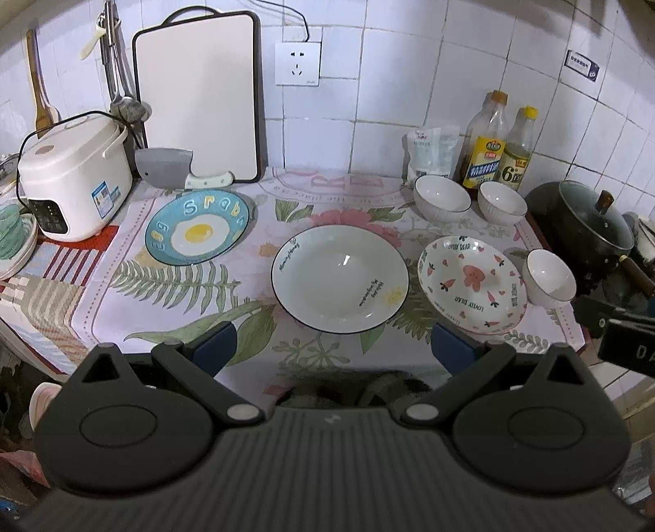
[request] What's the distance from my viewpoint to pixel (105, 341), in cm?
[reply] Maybe 37.0 centimetres.
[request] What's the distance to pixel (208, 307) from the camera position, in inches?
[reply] The camera is 17.0 inches from pixel (208, 307).
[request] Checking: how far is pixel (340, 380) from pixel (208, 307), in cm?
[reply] Best guess: 21.9 centimetres.
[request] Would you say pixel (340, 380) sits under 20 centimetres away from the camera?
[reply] no
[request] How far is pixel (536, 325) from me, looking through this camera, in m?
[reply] Roughly 0.436 metres.
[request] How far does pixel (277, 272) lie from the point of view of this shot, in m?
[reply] Roughly 0.454 metres.
